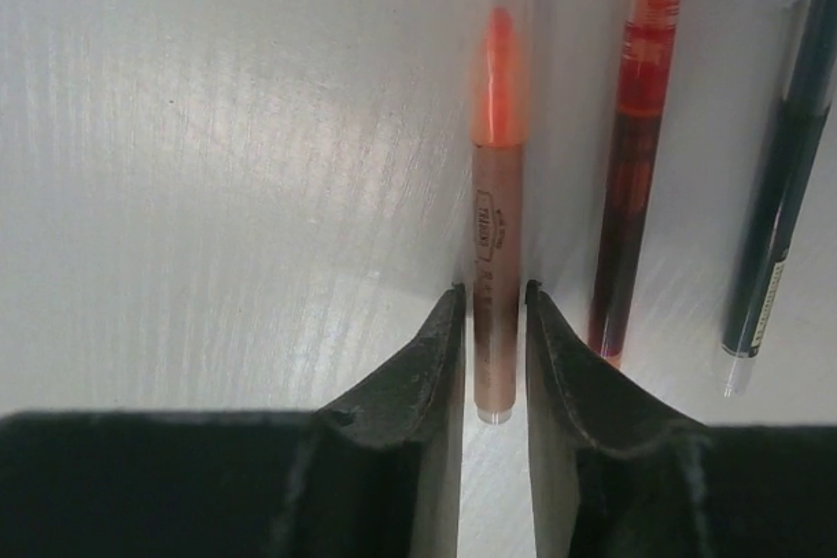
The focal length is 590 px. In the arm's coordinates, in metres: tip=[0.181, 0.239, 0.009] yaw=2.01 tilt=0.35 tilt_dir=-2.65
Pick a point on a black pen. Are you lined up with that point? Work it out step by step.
Black pen: at (792, 151)
Spot straight below the gripper: (498, 297)
Offset right in the picture ≈ 0.063 m
Offset up in the picture ≈ 0.041 m
Picture right, in the arm's axes = (cos(yaw), sin(yaw)) = (cos(2.01), sin(2.01)) = (-0.425, 0.905)
Picture up, in the arm's axes = (-sin(yaw), cos(yaw)) = (-0.905, -0.425)
Move = offset right · picture right + offset up · picture up = 0.063 · (-0.425, 0.905) + 0.041 · (-0.905, -0.425) = (-0.064, 0.040) m
Target = tip + move = (0.181, 0.239) + (-0.064, 0.040) = (0.117, 0.279) m
Distance to move = √((-0.064)² + 0.040²) = 0.075 m
Lined up (within 0.02 m)? 0.075 ≥ 0.02, so no
